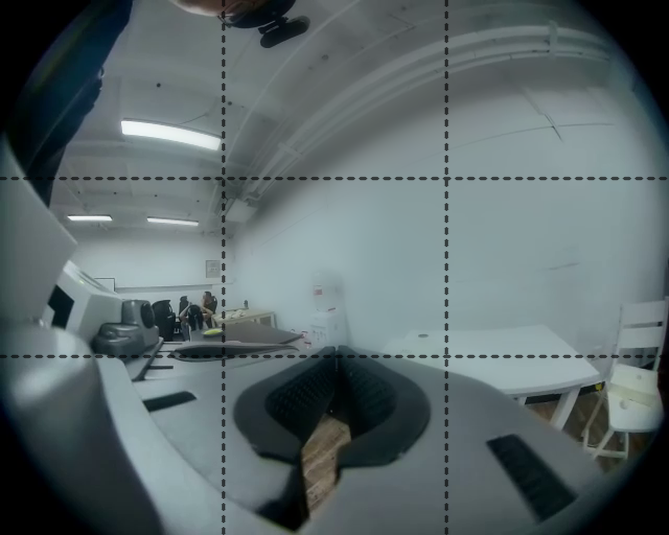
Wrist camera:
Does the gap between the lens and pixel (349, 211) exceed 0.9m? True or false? True
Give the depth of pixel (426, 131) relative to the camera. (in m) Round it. 1.0
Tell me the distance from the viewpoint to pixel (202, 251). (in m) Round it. 3.9
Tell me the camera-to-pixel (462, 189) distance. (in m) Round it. 0.9
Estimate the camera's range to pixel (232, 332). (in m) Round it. 1.4
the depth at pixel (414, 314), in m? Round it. 1.2
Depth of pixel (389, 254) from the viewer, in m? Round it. 1.4
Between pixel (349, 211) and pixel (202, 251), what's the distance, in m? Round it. 4.7
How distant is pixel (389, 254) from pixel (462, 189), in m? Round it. 0.8
